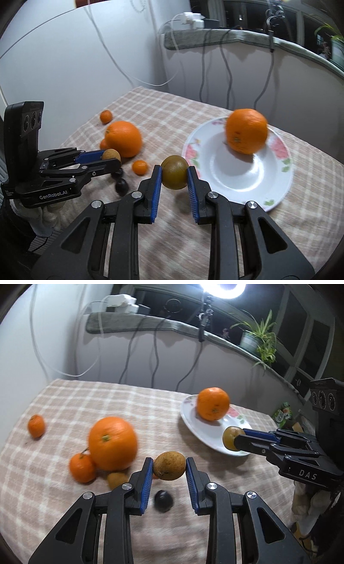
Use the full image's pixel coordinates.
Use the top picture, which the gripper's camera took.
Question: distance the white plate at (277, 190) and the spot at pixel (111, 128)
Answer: 27.6 centimeters

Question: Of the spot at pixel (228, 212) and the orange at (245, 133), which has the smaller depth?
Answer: the spot at pixel (228, 212)

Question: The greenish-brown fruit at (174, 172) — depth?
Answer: 11.6 centimeters

